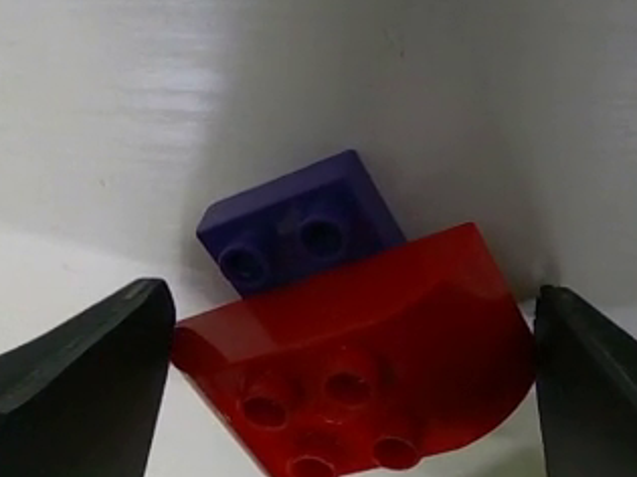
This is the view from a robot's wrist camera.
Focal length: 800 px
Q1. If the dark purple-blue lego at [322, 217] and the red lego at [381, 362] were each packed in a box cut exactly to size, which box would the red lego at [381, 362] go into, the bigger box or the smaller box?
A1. the bigger box

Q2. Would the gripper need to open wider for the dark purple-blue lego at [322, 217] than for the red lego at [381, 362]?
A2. no

